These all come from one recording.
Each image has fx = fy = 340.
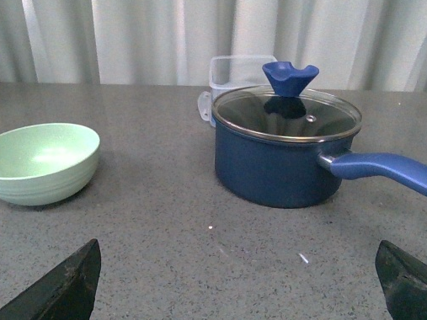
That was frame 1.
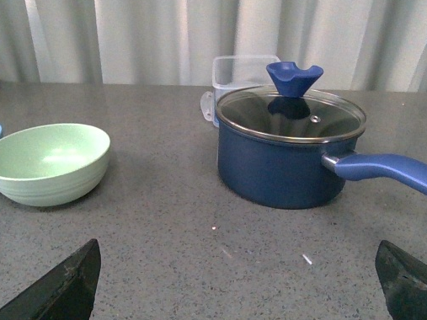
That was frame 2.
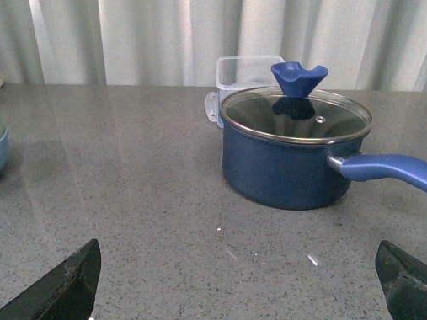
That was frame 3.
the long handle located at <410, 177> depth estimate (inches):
10.5
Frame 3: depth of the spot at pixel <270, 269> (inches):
11.7
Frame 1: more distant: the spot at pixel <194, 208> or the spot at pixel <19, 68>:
spot at pixel <19, 68>
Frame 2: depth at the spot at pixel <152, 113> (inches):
24.7
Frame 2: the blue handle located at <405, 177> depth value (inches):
10.5
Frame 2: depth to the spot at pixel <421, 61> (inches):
29.5
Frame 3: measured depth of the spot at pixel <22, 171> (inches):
17.3
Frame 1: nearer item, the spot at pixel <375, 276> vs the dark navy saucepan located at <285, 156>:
spot at pixel <375, 276>
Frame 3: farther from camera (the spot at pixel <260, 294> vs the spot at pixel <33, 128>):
spot at pixel <33, 128>
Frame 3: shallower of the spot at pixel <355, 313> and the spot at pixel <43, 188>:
spot at pixel <355, 313>
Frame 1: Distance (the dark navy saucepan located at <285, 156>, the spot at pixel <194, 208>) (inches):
4.5
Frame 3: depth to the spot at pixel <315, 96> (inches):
16.6
